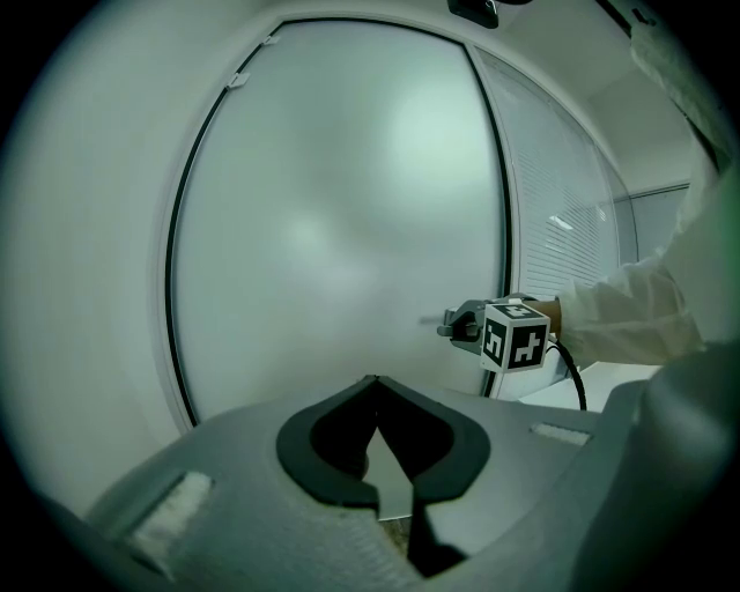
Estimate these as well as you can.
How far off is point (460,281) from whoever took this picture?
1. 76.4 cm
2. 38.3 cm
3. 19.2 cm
2. 38.3 cm
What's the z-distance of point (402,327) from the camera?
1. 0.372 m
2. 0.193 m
1. 0.372 m
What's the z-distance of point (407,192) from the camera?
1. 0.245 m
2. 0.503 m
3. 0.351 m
3. 0.351 m
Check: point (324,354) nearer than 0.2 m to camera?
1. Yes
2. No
2. No
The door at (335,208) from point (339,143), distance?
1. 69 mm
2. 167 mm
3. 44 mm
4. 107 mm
2. 167 mm
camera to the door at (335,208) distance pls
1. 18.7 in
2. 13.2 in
2. 13.2 in
